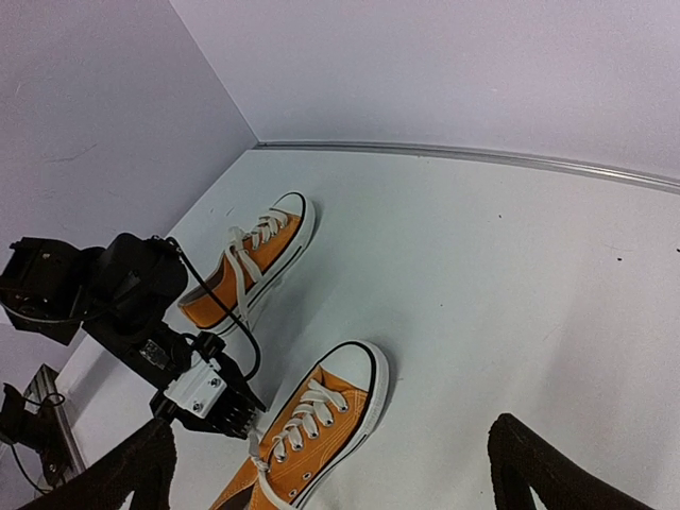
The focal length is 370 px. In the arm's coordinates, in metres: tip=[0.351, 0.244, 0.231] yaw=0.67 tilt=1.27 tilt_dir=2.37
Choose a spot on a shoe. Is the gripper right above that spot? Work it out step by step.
Shoe: at (332, 413)
Spot straight below the gripper: (444, 501)
Error right in the picture ≈ -0.079 m
Error up in the picture ≈ 0.081 m
Picture right, in the arm's axes = (cos(yaw), sin(yaw)) = (cos(0.67), sin(0.67)) = (0.784, 0.621)
Picture up, in the arm's axes = (-sin(yaw), cos(yaw)) = (-0.621, 0.784)
Move = error right × picture right + error up × picture up = -0.079 × (0.784, 0.621) + 0.081 × (-0.621, 0.784) = (-0.112, 0.014) m
Target = tip + move = (0.351, 0.244) + (-0.112, 0.014) = (0.239, 0.258) m
Distance to move = √((-0.112)² + 0.014²) = 0.113 m
Lined up (within 0.02 m)? 0.113 ≥ 0.02, so no
